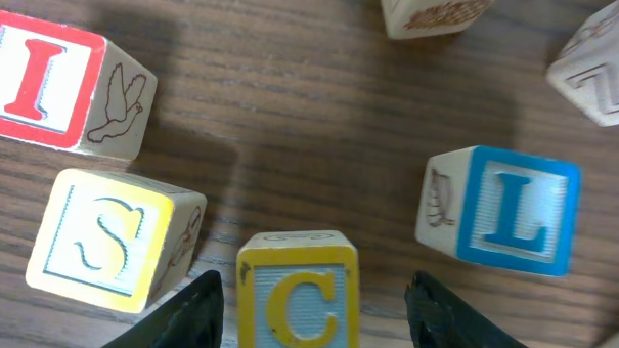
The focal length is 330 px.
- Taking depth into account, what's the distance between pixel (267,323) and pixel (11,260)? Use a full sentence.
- Pixel (11,260) lies at a distance from pixel (267,323) of about 92 millimetres.
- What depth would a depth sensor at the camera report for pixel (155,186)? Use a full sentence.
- Along the camera's viewing axis, pixel (155,186) is 91 millimetres out.
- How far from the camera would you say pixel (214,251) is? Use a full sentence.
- Pixel (214,251) appears at a camera distance of 111 millimetres.
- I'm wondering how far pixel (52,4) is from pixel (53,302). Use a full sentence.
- Measured point to point, pixel (53,302) and pixel (52,4) are 100 millimetres apart.
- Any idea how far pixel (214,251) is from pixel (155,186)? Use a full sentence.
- The straight-line distance between pixel (214,251) and pixel (155,186) is 32 millimetres.
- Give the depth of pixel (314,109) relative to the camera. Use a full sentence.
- By my estimate, pixel (314,109) is 114 millimetres from the camera.
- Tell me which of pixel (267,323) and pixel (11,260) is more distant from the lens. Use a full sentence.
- Given pixel (267,323) and pixel (11,260), the farther one from the lens is pixel (11,260).
